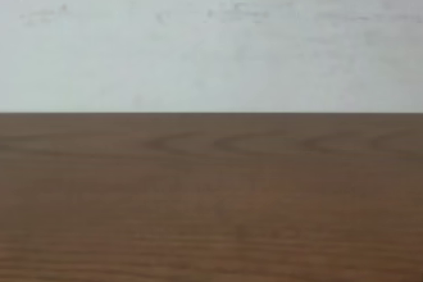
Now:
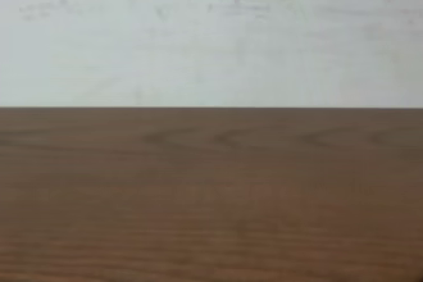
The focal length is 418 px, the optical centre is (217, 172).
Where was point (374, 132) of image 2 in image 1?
[374, 137]
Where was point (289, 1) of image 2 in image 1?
[288, 7]
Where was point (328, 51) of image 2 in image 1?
[327, 57]
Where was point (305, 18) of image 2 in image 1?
[304, 24]
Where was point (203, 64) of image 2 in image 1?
[202, 69]
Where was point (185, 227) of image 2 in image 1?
[185, 232]
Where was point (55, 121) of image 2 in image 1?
[55, 126]
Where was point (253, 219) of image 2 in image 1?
[252, 224]
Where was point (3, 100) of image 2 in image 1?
[3, 105]
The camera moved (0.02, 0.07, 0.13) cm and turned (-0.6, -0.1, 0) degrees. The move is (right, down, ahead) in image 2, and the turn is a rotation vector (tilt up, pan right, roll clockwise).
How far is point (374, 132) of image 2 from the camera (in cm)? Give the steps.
Match in image 1: (374, 137)
Lens distortion: small
Without the rotation = (374, 137) rotated by (0.6, 0.1, 0) degrees = (375, 133)
Parallax in x = 375 - 374 = 1 px, too small to triangulate
Depth ≈ 56.6 cm
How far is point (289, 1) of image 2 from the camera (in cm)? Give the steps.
Match in image 1: (288, 7)
Lens distortion: small
Without the rotation = (288, 7) rotated by (0.6, 0.1, 0) degrees = (289, 2)
Parallax in y = 2 - 1 = 1 px, too small to triangulate
Depth ≈ 55.4 cm
